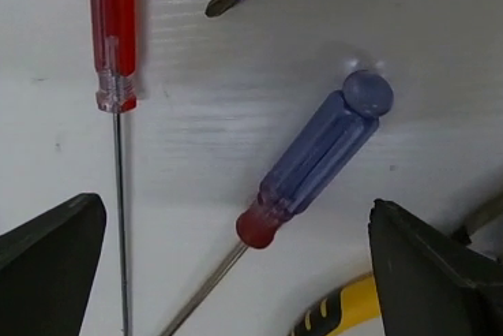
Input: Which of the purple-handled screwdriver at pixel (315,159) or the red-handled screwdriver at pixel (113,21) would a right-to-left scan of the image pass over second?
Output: the red-handled screwdriver
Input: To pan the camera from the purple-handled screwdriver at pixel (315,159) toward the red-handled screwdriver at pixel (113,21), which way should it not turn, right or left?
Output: right
